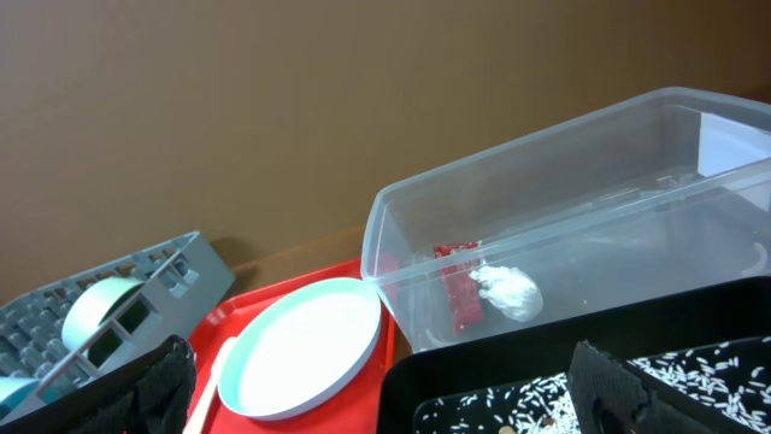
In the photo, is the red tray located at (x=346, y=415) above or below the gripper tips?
Below.
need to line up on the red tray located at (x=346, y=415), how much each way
Left: 1 in, down: 8 in.
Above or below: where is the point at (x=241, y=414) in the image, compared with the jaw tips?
Below.
